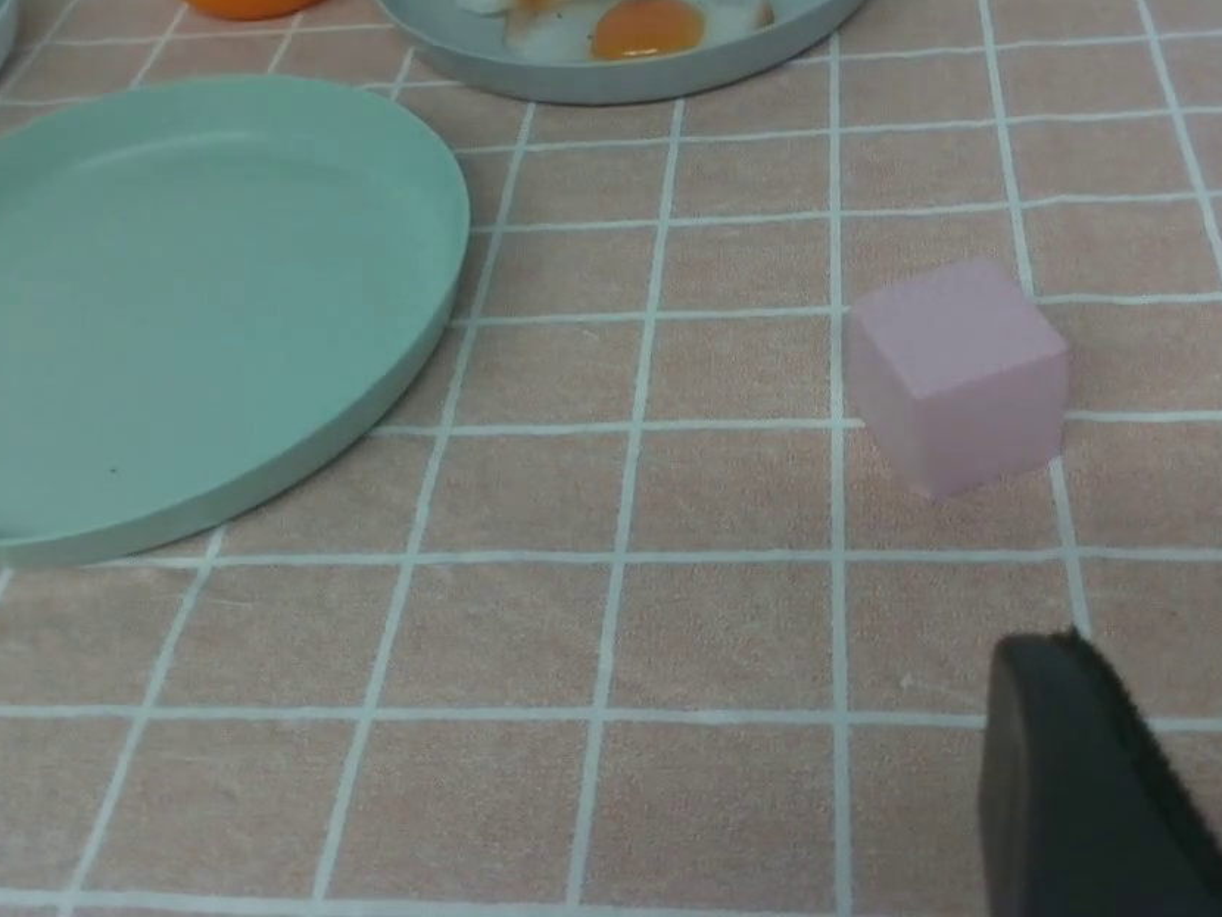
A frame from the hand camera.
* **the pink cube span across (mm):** 50
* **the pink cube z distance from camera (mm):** 271
